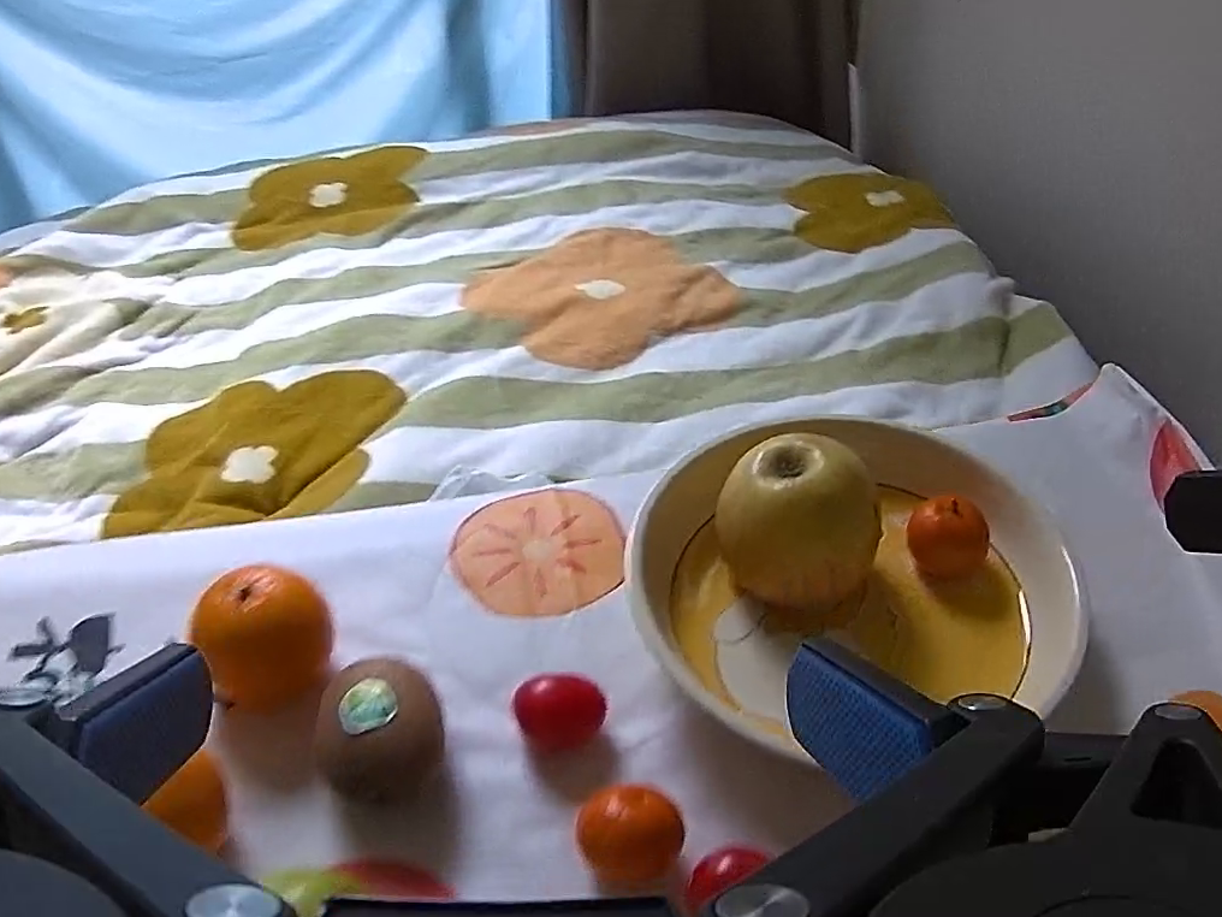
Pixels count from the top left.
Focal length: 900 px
<question>Would the left-right distance between the kiwi and the small mandarin near (947,537) start shrinking if the kiwi rolled toward the left of the picture?</question>
<answer>no</answer>
<question>To wedge a folded napkin into the gap between the small mandarin near (947,537) and the red tomato near (558,711), which side of the red tomato near (558,711) should it go against, from the camera's view: right or left?</question>
<answer>right</answer>
<question>Splitting the photo down the middle, which half would be safe to throw away if the kiwi is needed, left or right?</question>
<answer>right</answer>
